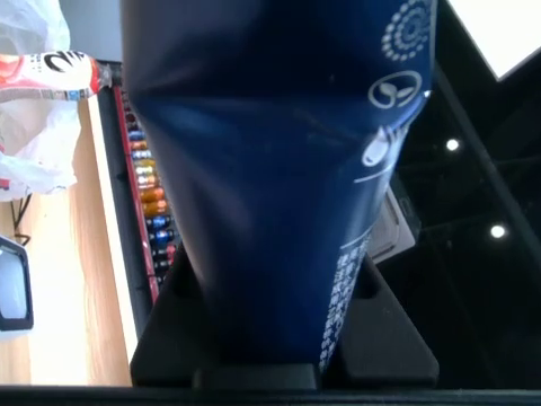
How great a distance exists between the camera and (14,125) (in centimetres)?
55.1

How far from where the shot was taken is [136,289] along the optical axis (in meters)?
0.62

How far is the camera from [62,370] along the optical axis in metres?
0.61

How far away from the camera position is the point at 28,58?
0.45 m

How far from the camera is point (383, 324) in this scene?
77mm

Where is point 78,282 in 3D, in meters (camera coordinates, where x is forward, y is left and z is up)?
(0.679, 0.371, -0.154)

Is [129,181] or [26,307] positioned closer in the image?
[26,307]

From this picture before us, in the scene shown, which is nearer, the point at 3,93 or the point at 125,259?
the point at 3,93

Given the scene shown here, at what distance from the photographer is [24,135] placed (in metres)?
0.56

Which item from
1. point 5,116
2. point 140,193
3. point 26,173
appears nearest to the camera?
point 26,173

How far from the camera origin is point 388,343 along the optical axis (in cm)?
7.3

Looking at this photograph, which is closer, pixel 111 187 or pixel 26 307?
pixel 26 307

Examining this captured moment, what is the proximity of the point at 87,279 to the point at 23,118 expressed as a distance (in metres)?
0.32

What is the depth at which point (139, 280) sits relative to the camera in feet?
2.04

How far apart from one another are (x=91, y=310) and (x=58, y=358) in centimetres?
9.5

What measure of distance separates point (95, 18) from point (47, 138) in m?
0.43

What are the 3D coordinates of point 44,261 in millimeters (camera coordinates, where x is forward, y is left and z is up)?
(673, 437, -113)

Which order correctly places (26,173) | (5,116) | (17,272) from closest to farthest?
(17,272)
(26,173)
(5,116)

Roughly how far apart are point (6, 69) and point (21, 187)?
0.16 metres

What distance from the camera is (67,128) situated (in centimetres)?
58.1

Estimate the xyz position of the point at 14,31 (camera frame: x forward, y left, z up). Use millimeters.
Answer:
(461, 344, 232)

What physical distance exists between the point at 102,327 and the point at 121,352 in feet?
0.19

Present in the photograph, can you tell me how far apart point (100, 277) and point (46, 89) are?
37.6 centimetres
